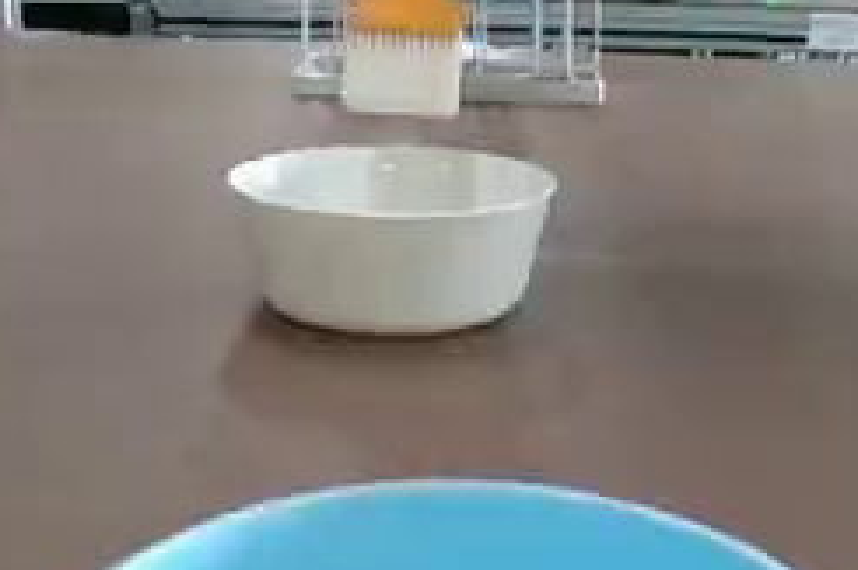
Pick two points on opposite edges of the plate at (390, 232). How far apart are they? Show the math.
Real size: about 9.8 cm
Edge pixels: (257, 241), (541, 241)
Size in the image = 541 - 257 = 284 px
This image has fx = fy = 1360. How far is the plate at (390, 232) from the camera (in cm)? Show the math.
Distance from the camera = focal length * real size / size in the image = 1360 * 9.8 / 284 = 46.9 cm
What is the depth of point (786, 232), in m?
0.633
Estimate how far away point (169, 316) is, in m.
0.483
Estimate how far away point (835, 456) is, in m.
0.382
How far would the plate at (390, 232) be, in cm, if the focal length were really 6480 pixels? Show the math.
Distance from the camera = focal length * real size / size in the image = 6480 * 9.8 / 284 = 223.6 cm
